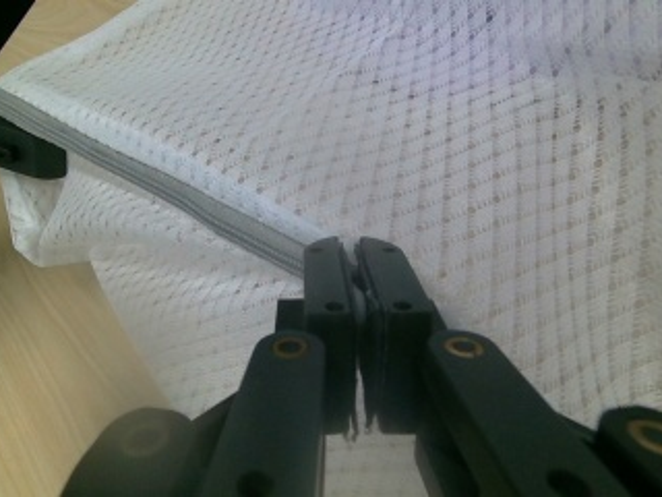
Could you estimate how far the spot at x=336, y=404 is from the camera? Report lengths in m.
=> Around 0.075 m.
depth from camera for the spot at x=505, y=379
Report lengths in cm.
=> Around 6.2 cm.
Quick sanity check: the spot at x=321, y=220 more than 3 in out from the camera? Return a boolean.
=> True
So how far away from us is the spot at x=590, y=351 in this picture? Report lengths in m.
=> Around 0.128 m.
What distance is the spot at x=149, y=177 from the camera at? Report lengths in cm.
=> Around 15.7 cm.
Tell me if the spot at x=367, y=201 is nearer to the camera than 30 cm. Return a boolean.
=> True
